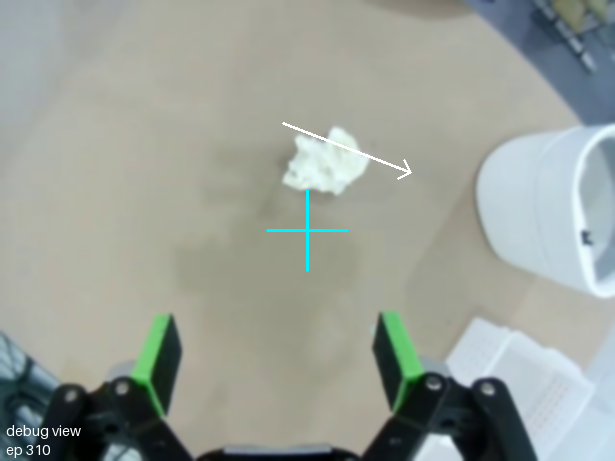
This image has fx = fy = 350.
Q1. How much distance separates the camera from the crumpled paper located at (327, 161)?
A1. ~280 mm.

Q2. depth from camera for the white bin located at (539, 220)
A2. ~230 mm.

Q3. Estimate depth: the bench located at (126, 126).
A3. ~276 mm.

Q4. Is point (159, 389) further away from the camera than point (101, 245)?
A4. No.

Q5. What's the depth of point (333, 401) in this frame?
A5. ~335 mm.

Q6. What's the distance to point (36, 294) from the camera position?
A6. ~286 mm.

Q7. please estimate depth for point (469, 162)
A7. ~314 mm.

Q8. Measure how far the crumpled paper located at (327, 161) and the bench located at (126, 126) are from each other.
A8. ~184 mm.

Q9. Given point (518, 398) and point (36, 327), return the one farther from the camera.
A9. Point (518, 398).

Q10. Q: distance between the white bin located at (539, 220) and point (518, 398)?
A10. ~273 mm.

